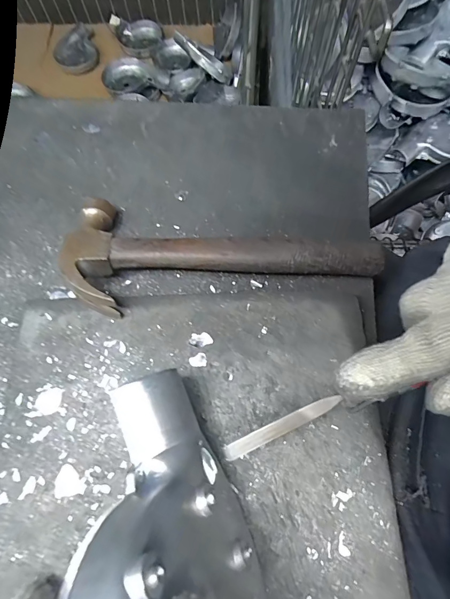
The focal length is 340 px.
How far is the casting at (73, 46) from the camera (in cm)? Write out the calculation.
Endpoints: (77, 23), (77, 74)
Actual size ≈ 18.6 cm
Size in the image = 74 - 23 = 51 px
Depth = focal length · actual size / size in the image = 340 · 18.6 / 51 = 124.0 cm
